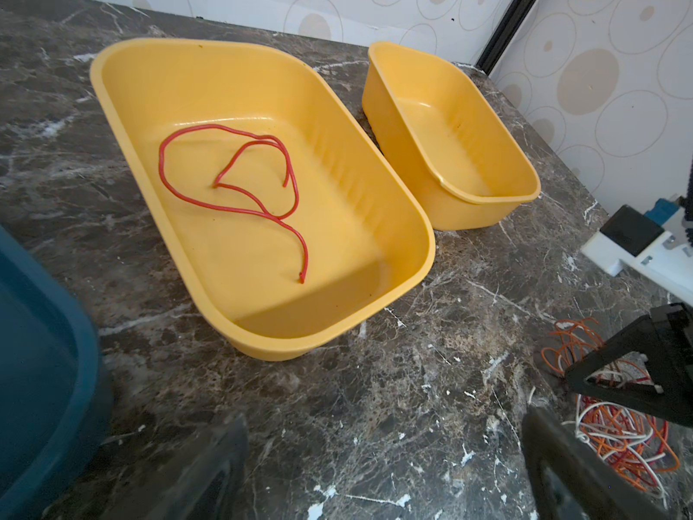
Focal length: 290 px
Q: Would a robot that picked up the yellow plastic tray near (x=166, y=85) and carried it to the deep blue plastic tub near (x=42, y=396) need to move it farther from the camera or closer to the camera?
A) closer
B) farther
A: A)
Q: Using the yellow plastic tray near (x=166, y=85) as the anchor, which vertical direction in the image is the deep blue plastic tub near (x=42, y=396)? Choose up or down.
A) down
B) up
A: A)
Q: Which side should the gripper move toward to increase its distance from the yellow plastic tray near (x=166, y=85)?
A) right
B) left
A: A)
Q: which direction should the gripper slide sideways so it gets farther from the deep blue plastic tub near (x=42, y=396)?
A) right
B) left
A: A)
